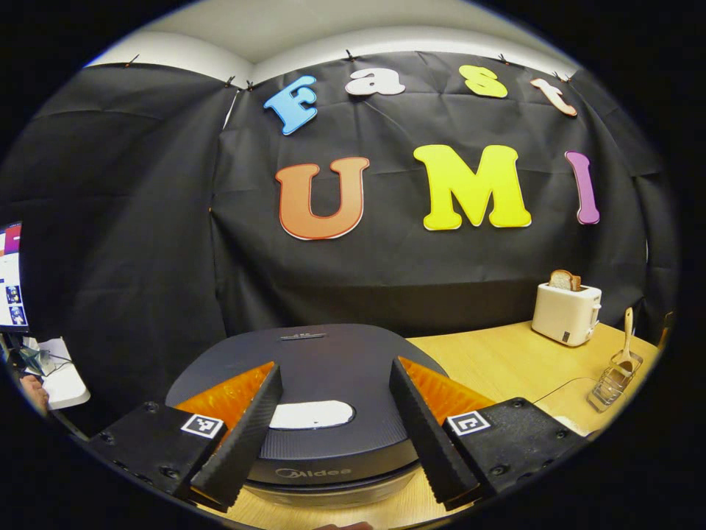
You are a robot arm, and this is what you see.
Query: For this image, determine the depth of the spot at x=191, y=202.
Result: I'd say 26.3 inches.
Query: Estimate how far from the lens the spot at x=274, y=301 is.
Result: I'd say 28.5 inches.
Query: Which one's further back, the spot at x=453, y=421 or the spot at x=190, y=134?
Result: It's the spot at x=190, y=134.
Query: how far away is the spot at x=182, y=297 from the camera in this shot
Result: Maybe 25.3 inches.
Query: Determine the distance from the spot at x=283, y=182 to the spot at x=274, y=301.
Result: The distance is about 17.6 inches.
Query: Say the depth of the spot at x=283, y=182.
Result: It's about 27.5 inches away.
